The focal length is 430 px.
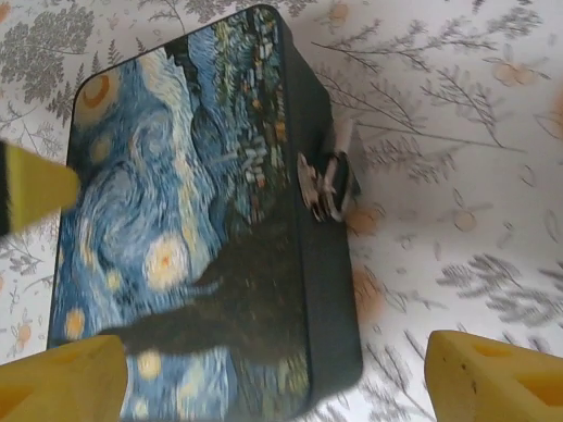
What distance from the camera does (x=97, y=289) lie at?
188 millimetres

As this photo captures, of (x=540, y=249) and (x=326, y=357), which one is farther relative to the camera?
(x=540, y=249)

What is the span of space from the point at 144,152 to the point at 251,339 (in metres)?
0.10

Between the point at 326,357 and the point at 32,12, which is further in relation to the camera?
the point at 32,12

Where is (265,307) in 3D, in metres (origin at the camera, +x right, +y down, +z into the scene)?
(-0.006, 0.034, 0.152)

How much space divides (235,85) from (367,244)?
102 mm

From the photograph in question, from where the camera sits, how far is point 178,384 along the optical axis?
0.16 meters

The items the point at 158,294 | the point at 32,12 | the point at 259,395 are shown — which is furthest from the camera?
the point at 32,12

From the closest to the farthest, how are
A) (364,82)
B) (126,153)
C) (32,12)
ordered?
1. (126,153)
2. (364,82)
3. (32,12)

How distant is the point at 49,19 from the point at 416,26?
37.0cm

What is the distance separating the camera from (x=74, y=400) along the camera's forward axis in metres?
0.07

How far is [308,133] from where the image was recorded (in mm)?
185

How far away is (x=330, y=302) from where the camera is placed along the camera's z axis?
0.569 ft

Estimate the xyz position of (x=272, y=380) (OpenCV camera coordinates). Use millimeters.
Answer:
(-3, 57, 144)

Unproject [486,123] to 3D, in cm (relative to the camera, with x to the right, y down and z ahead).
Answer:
(10.0, -4.3, 20.6)

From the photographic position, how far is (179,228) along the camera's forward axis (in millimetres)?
176

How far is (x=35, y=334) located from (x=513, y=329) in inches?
12.06

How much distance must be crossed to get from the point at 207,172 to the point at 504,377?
5.21 inches

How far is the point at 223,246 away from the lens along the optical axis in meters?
0.17

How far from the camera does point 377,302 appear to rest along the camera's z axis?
0.684ft

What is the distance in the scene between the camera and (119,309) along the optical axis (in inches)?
7.08

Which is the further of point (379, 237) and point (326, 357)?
point (379, 237)

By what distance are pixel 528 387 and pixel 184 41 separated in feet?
0.63
